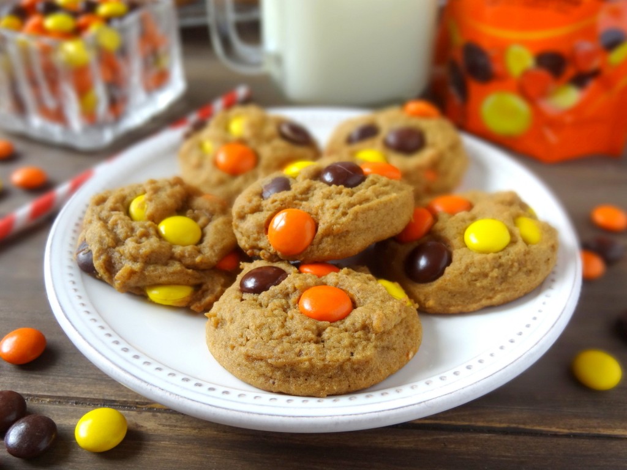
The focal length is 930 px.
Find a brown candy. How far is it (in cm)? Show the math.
Pixel: (30, 436)
Endpoints: (6, 448), (54, 423)
Size in the image = √((54 - 6)² + (448 - 423)²) = 54 px
True size ≈ 1.6 cm
Distance from the camera = focal length · true size / size in the image = 930 · 1.6 / 54 = 27.6 cm
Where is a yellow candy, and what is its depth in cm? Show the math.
Pixel: (100, 429)
Endpoints: (76, 439), (125, 420)
Size in the image = √((125 - 76)² + (439 - 420)²) = 53 px
True size ≈ 1.6 cm
Distance from the camera = focal length · true size / size in the image = 930 · 1.6 / 53 = 28.1 cm
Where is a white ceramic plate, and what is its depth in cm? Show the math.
Pixel: (221, 397)
Endpoints: (56, 314), (567, 318)
Size in the image = √((567 - 56)² + (318 - 314)²) = 511 px
True size ≈ 15.4 cm
Distance from the camera = focal length · true size / size in the image = 930 · 15.4 / 511 = 28.0 cm
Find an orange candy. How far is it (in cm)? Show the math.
Pixel: (324, 303)
Endpoints: (298, 302), (351, 305)
Size in the image = √((351 - 298)² + (305 - 302)²) = 53 px
True size ≈ 1.6 cm
Distance from the camera = focal length · true size / size in the image = 930 · 1.6 / 53 = 28.1 cm
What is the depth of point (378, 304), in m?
0.274
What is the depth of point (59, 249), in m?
0.304
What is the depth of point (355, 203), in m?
0.287
